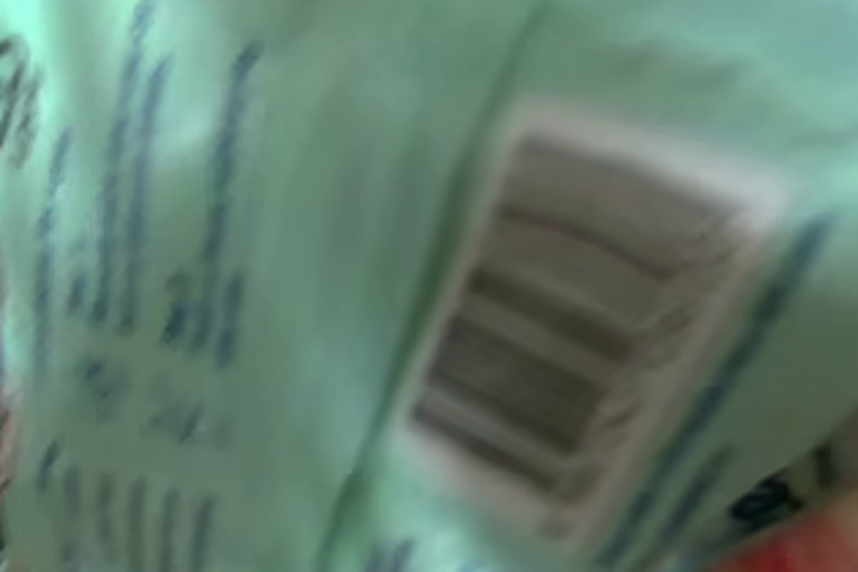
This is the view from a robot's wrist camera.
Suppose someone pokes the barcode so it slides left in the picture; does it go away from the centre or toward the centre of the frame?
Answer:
toward the centre
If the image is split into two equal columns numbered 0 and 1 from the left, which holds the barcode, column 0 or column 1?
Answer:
column 1
